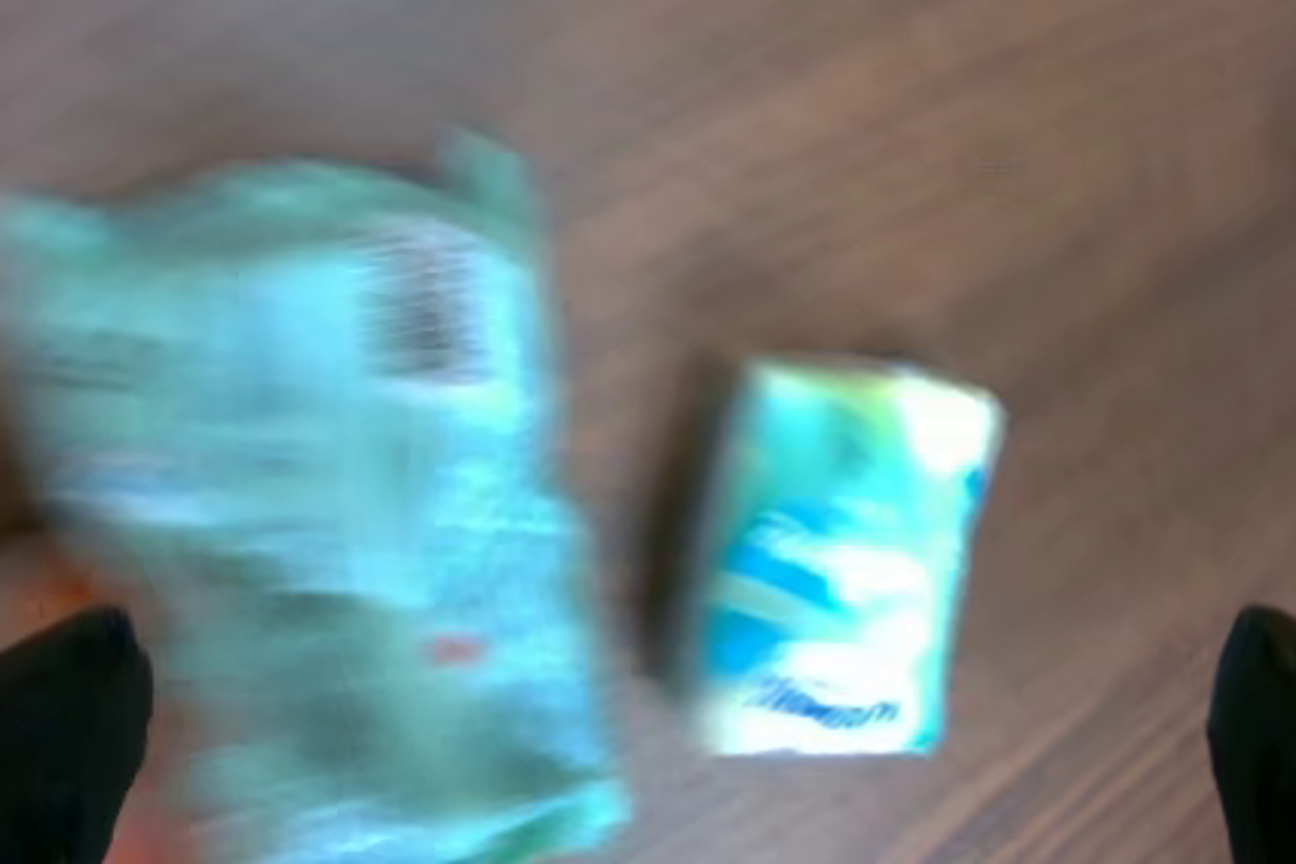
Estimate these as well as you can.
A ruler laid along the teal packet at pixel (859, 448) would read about 3 in.
